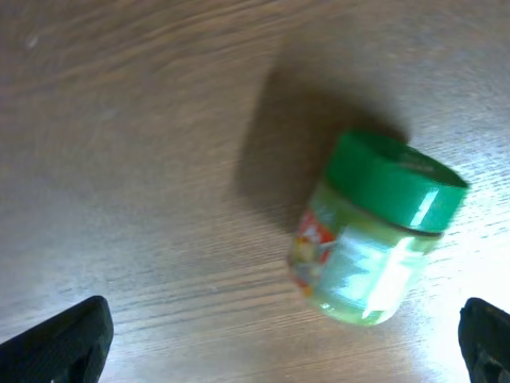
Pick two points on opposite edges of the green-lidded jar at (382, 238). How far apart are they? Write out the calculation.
Actual size ≈ 5.9 cm
Edge pixels: (310, 202), (426, 260)
Size in pixels = √((426 - 310)² + (260 - 202)²) = 130 px
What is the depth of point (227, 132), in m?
0.196
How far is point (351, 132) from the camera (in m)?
0.179
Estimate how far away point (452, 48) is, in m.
0.179
